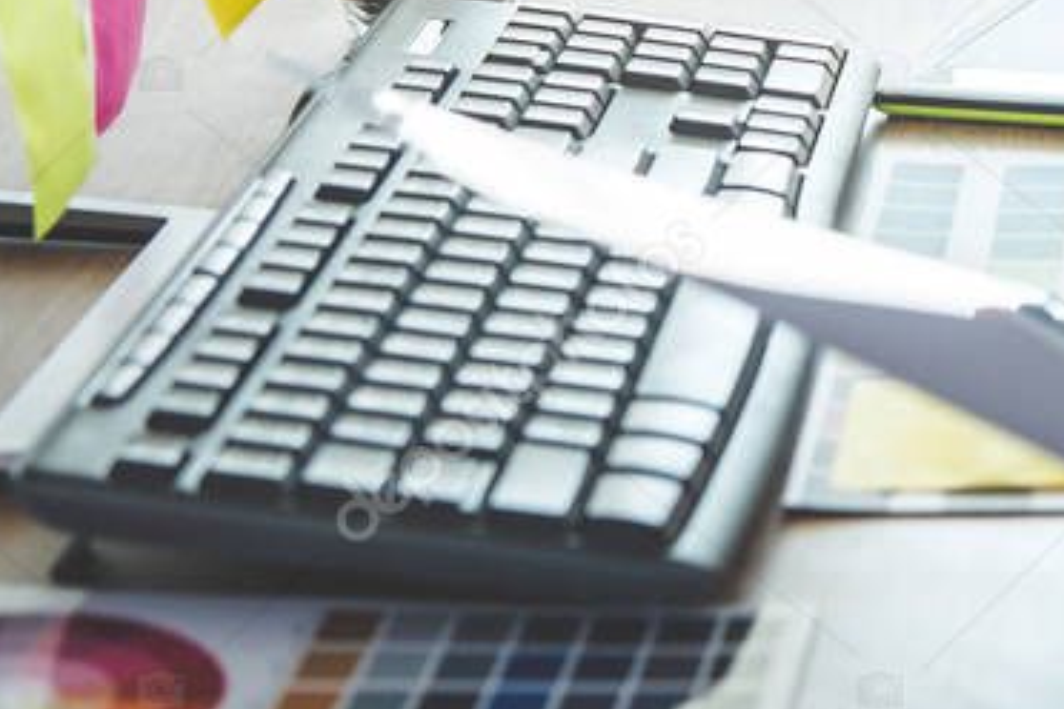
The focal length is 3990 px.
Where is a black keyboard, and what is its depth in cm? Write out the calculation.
Position in the image: (473, 327)
Edges: (50, 518), (859, 138)
Apparent size = sqrt((859 - 50)^2 + (518 - 138)^2) = 894 px
True size ≈ 19.5 cm
Distance = focal length * true size / apparent size = 3990 * 19.5 / 894 = 87.0 cm
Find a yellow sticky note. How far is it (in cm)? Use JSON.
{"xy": [38, 44], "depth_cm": 101.2}
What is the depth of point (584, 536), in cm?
82.5
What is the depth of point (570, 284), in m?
0.902
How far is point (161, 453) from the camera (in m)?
0.838
